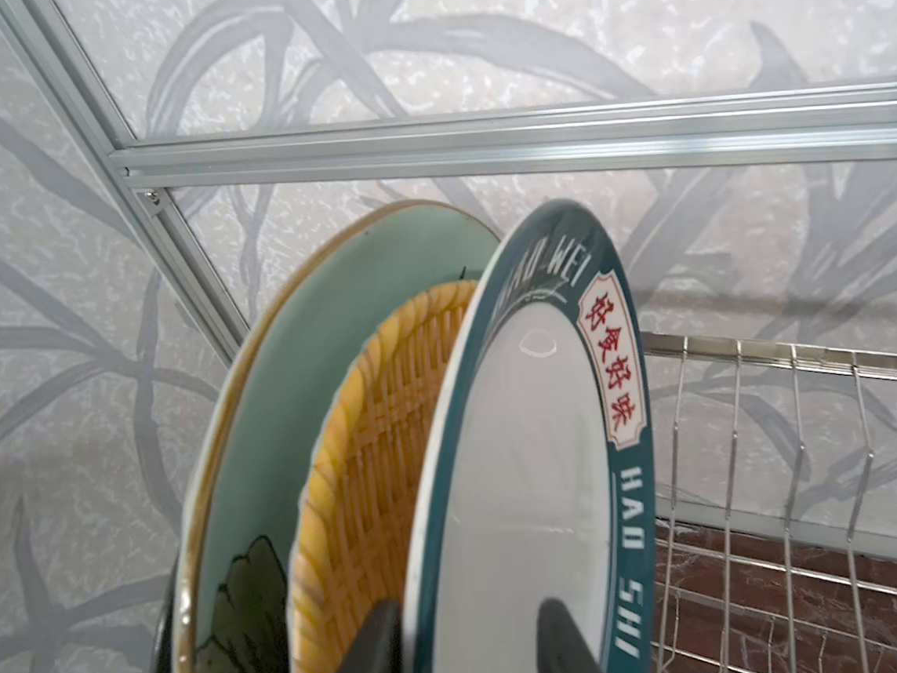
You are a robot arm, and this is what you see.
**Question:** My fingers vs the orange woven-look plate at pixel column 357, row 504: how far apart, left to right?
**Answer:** left: 1.0 in

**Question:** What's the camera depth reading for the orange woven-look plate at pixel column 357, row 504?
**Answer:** approx. 5.0 in

